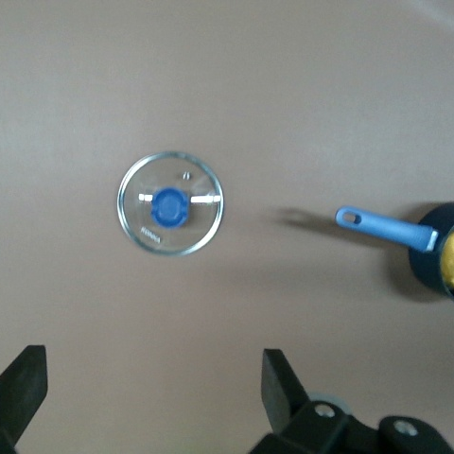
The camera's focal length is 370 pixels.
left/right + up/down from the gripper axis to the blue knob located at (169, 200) 0.3 cm to the left, 7.3 cm up
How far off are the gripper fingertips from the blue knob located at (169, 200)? approximately 40.1 cm
